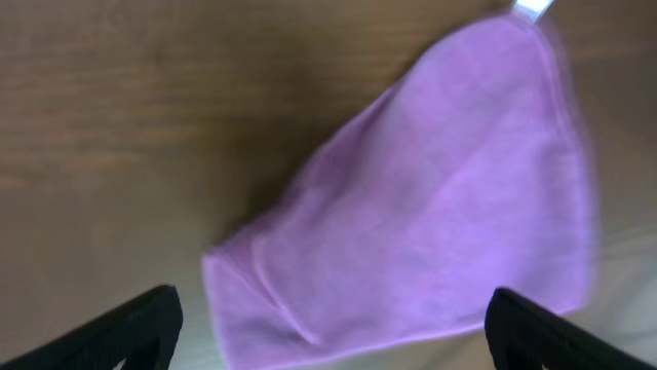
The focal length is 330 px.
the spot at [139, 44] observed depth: 9.5 in
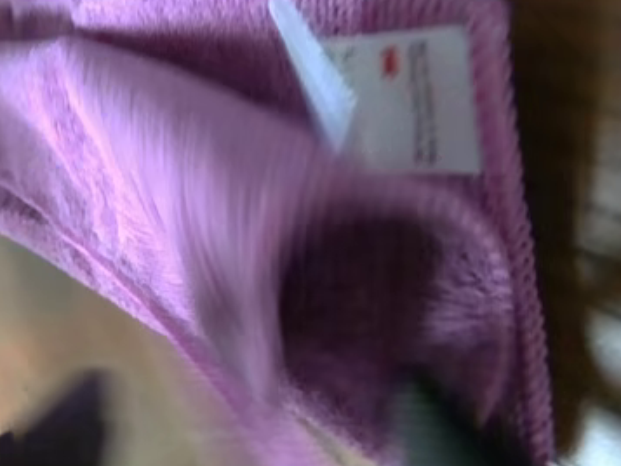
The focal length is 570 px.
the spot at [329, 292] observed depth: 4.4 in
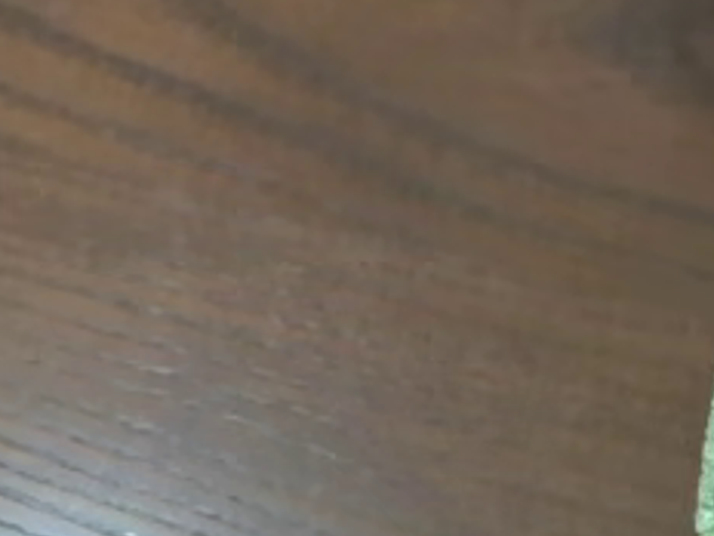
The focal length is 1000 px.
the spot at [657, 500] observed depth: 8.7 in
